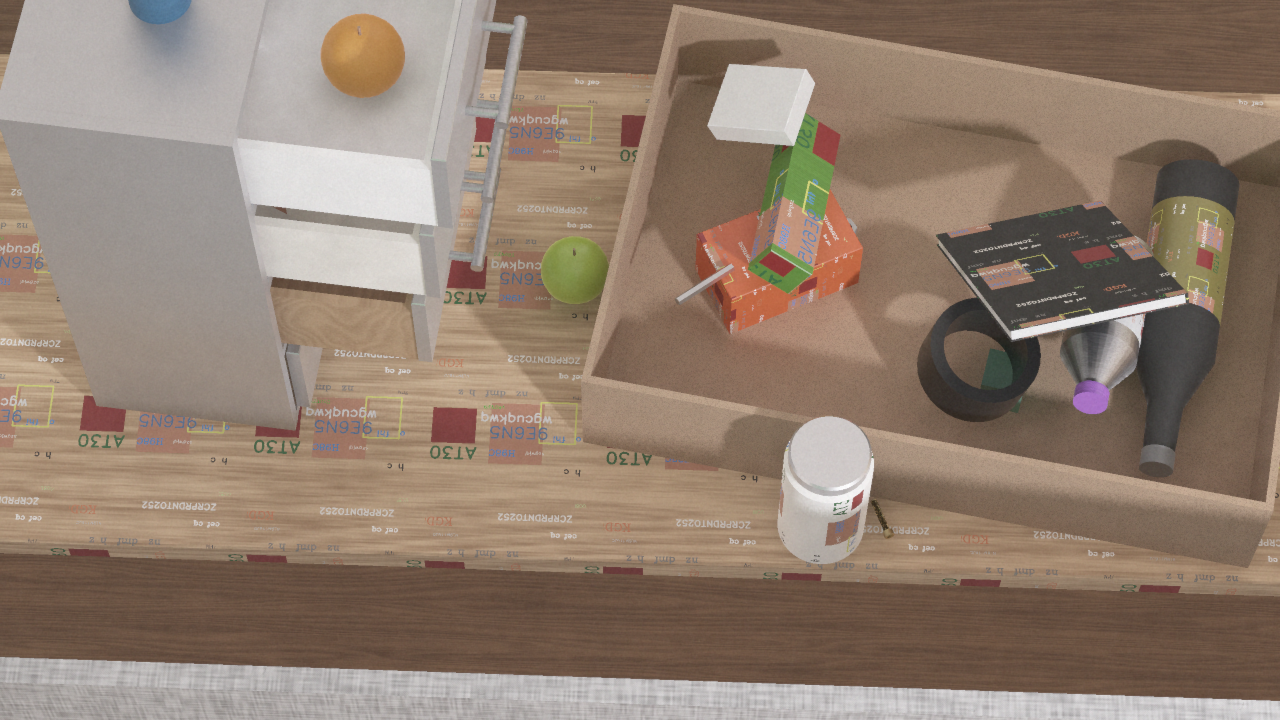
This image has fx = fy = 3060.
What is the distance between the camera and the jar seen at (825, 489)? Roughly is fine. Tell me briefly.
2.6 m, roughly.
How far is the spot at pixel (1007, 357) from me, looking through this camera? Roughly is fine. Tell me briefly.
Around 2.7 m.
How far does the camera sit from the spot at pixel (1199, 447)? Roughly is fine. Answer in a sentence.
That's 2.7 m.
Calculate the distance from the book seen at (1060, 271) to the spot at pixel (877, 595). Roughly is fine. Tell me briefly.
Around 1.1 m.
